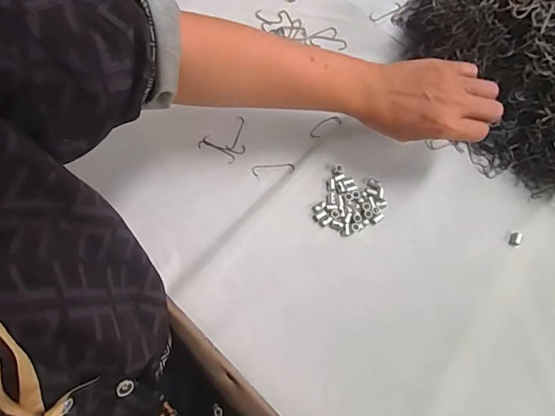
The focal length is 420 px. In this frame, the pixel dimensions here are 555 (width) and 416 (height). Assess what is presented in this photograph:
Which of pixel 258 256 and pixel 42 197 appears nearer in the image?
pixel 42 197

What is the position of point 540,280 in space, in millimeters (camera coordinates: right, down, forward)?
(258, 68, 473)

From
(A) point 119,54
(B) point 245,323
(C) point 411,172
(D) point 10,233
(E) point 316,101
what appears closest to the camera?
(D) point 10,233

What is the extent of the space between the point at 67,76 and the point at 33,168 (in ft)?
0.196

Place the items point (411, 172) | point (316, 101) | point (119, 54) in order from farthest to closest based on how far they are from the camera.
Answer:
point (411, 172), point (316, 101), point (119, 54)

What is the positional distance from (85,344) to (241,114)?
0.930 ft

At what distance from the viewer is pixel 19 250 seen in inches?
9.24

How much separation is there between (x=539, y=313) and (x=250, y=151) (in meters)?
0.326

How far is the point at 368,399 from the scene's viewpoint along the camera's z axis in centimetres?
43.9

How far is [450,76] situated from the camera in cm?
38.8

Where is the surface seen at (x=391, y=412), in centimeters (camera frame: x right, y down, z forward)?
(10.4, 19.0, 44.1)

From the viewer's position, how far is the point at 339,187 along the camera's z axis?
460 mm

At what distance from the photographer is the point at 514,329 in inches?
18.23

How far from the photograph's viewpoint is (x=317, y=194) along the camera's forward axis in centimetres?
45.9

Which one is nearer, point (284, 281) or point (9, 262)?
point (9, 262)

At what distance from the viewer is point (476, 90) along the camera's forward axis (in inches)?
15.38

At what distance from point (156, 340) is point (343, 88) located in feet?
0.925

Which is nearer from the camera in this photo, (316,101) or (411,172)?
(316,101)

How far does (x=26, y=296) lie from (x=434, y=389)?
1.250 feet

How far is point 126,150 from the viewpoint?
1.424ft

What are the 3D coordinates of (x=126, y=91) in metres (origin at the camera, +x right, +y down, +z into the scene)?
(-0.102, -0.079, 0.271)

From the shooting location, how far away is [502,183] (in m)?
0.488

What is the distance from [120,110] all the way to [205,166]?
18.0 centimetres
